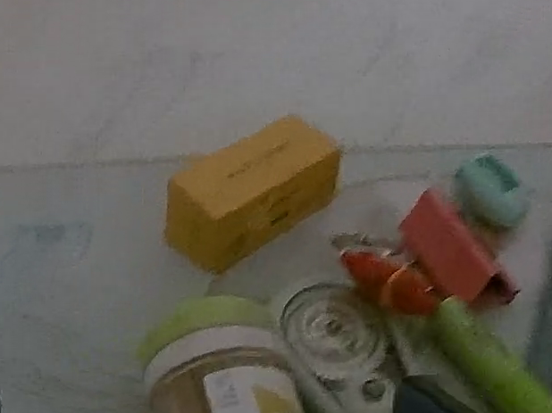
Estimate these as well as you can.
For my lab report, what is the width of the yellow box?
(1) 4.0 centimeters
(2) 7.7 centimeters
1
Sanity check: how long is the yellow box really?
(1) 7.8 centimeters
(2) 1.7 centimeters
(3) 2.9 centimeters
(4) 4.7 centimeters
1
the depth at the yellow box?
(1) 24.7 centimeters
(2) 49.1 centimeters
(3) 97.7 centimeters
1
